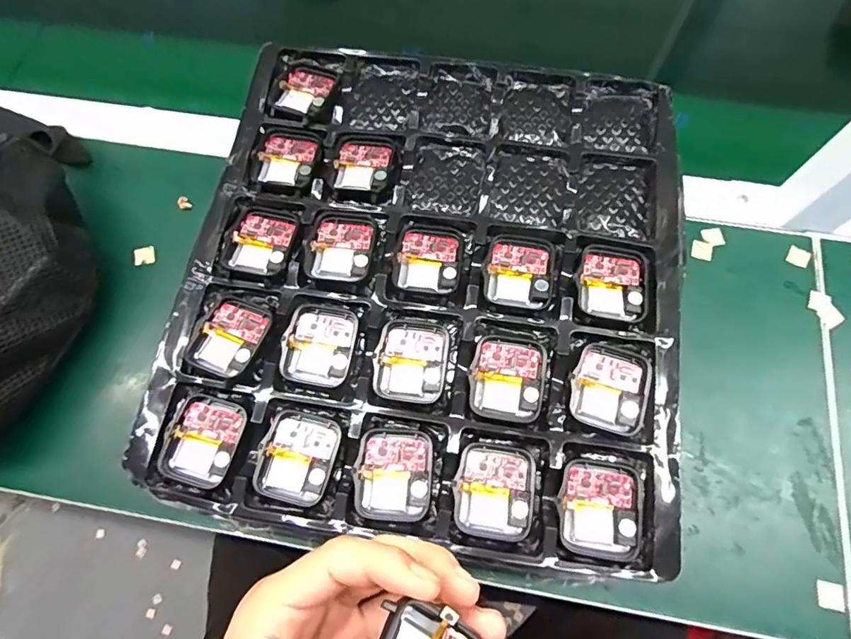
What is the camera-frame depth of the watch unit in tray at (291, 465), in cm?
24.3
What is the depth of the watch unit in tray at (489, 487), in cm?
23.5
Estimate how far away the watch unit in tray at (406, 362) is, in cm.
25.5
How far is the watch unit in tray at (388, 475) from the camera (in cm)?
24.0
